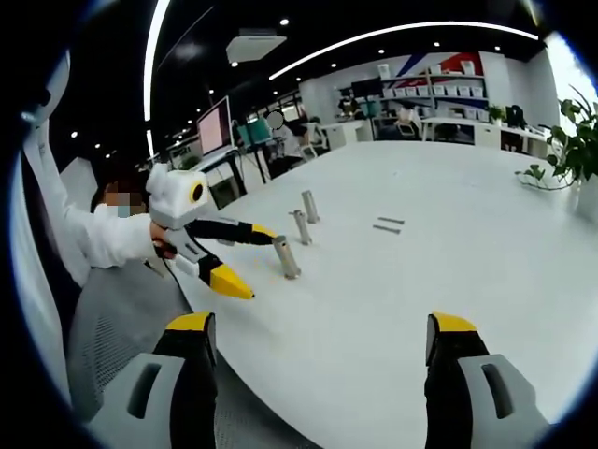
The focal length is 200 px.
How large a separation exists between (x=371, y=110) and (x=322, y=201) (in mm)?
3981

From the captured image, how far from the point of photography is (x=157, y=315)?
207mm

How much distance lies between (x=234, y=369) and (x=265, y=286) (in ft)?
0.441

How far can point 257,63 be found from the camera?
11.275ft

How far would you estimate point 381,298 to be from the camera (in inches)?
8.40

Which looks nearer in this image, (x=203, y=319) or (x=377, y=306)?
(x=203, y=319)

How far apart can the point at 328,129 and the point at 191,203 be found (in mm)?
3662

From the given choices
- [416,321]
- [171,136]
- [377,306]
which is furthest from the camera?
[171,136]

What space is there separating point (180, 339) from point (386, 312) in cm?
19.7

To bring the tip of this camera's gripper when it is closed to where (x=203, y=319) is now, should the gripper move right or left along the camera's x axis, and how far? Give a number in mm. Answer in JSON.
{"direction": "left", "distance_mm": 62}

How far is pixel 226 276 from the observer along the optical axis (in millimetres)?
170

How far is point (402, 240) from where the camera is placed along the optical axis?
289 millimetres

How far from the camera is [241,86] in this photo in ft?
5.383

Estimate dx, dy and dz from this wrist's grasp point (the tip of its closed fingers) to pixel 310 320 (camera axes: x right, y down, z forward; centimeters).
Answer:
(-0.4, 4.5, 8.9)

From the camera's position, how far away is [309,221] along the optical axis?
40.7 cm

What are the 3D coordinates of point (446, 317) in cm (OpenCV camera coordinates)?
(7.3, 4.8, 8.2)

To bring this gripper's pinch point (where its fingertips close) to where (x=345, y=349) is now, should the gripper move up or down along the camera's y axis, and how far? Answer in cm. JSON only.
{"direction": "down", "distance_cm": 6.0}

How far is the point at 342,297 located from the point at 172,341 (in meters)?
0.200

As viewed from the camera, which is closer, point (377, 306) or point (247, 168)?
point (377, 306)

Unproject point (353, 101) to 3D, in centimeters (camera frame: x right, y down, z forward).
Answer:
(97.7, -291.9, 380.4)

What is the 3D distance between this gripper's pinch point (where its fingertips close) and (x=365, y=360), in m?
0.086

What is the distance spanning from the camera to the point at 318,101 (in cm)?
517.0

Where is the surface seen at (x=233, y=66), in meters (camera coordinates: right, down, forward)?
(-1.814, -3.772, 3.195)

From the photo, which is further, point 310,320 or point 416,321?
point 310,320

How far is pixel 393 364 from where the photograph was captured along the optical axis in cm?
14.2

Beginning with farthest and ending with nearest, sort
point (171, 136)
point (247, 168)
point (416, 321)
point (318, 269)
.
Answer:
1. point (171, 136)
2. point (247, 168)
3. point (318, 269)
4. point (416, 321)

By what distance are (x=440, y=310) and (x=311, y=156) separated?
283.4 cm
